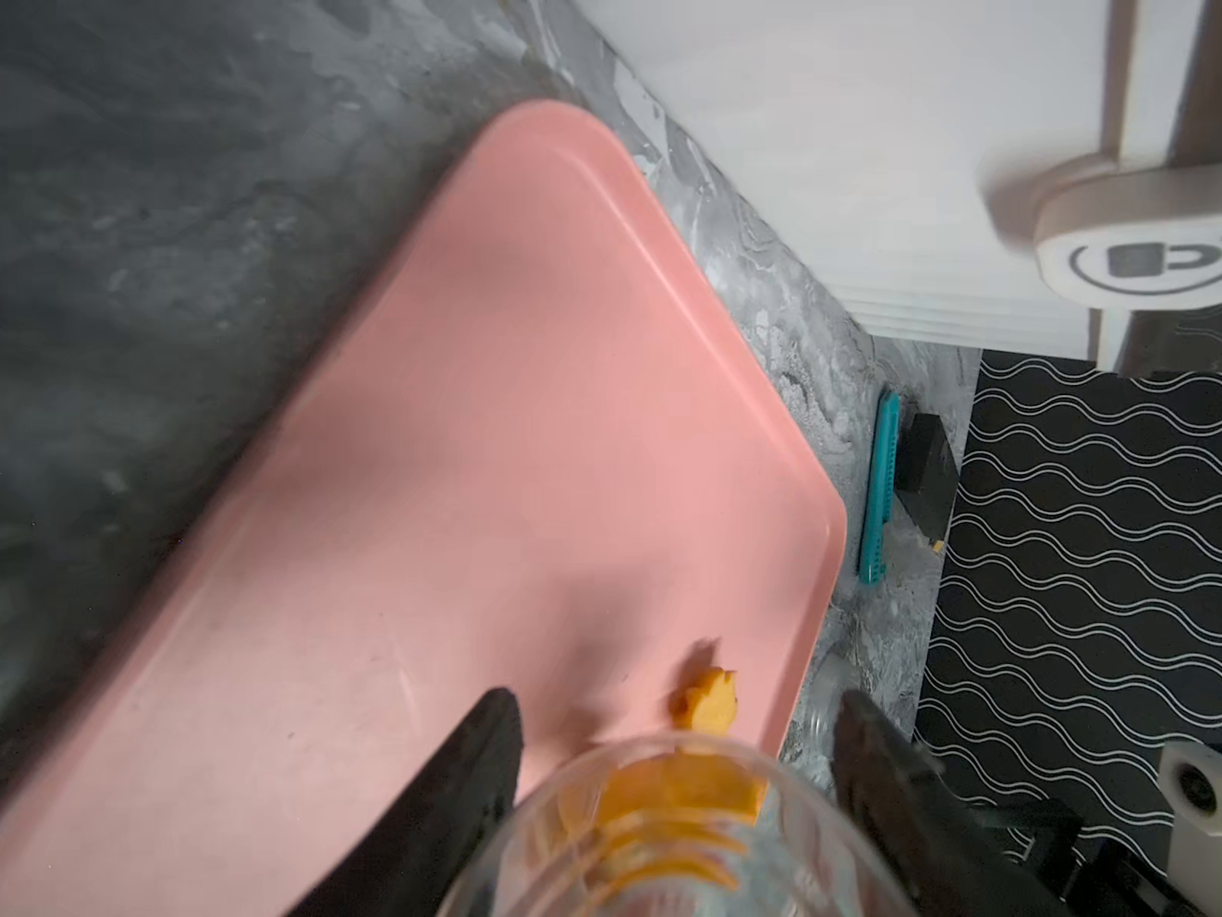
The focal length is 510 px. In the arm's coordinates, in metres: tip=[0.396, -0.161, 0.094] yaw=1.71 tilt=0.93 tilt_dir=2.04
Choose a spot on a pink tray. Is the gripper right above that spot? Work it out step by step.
Pink tray: at (531, 494)
Where the gripper would land: (681, 724)
Error right in the picture ≈ 0.020 m, after correcting for the viewing angle (in raw pixels, the point is left of the landing spot)
Error up in the picture ≈ 0.022 m
Picture right, in the arm's axes = (cos(yaw), sin(yaw)) = (cos(1.71), sin(1.71)) = (-0.139, 0.990)
Picture up, in the arm's axes = (-sin(yaw), cos(yaw)) = (-0.990, -0.139)
Move = error right × picture right + error up × picture up = 0.020 × (-0.139, 0.990) + 0.022 × (-0.990, -0.139) = (-0.025, 0.017) m
Target = tip + move = (0.396, -0.161) + (-0.025, 0.017) = (0.371, -0.144) m
Distance to move = √((-0.025)² + 0.017²) = 0.030 m
Lined up (within 0.02 m)? 0.030 ≥ 0.02, so no
